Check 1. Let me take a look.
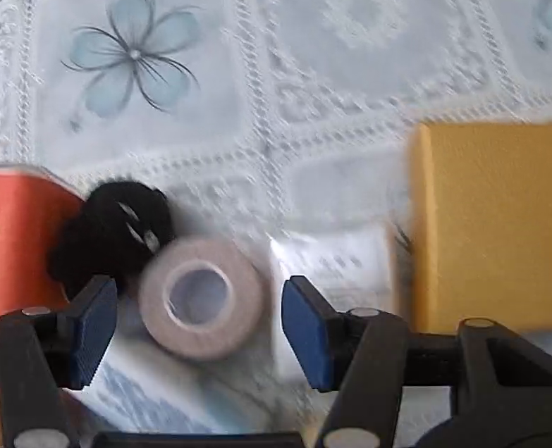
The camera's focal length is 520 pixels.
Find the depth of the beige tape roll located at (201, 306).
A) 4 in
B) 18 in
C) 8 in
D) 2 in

C) 8 in

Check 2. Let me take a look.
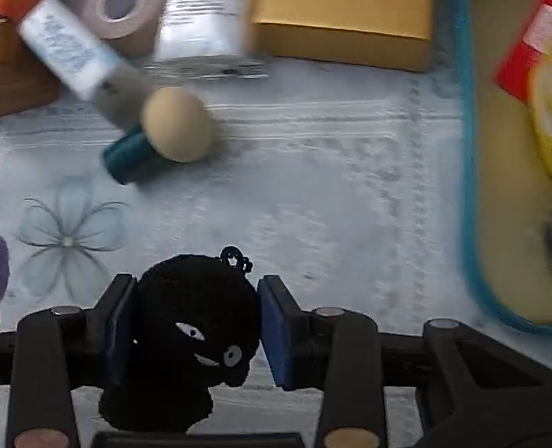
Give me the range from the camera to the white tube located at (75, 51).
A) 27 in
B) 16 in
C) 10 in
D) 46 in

C) 10 in

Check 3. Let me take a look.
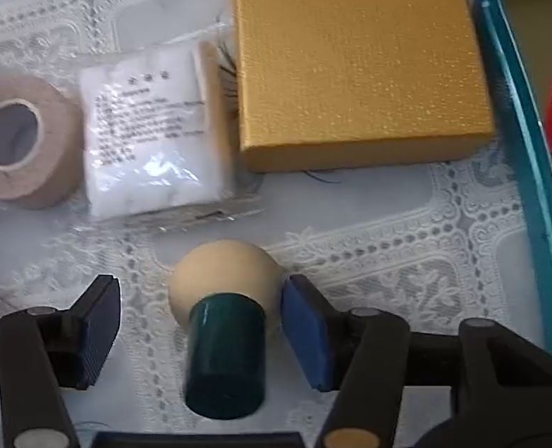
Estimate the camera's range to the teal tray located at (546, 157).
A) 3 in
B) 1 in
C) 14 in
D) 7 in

D) 7 in

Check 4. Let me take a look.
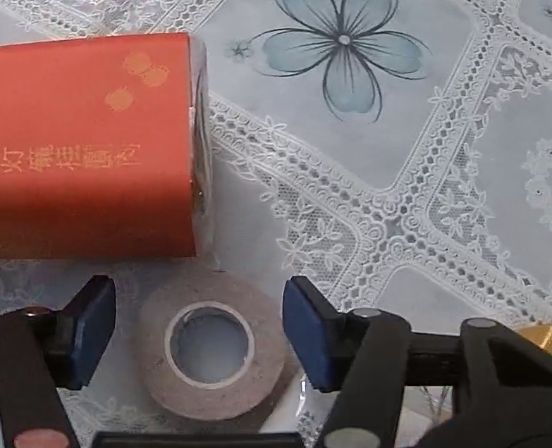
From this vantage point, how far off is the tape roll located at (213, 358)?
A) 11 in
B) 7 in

B) 7 in

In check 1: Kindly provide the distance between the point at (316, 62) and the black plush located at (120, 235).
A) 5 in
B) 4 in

A) 5 in

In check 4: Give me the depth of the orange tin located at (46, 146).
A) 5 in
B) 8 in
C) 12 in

A) 5 in

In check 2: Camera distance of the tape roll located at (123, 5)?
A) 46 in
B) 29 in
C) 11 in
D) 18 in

C) 11 in

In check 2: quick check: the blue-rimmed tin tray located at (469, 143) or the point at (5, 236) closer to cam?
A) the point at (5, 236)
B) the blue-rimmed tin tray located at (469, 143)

B) the blue-rimmed tin tray located at (469, 143)

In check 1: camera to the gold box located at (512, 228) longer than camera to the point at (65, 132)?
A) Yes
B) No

B) No

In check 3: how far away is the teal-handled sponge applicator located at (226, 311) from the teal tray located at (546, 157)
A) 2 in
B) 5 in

B) 5 in

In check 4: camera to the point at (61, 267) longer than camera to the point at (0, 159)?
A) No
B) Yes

B) Yes

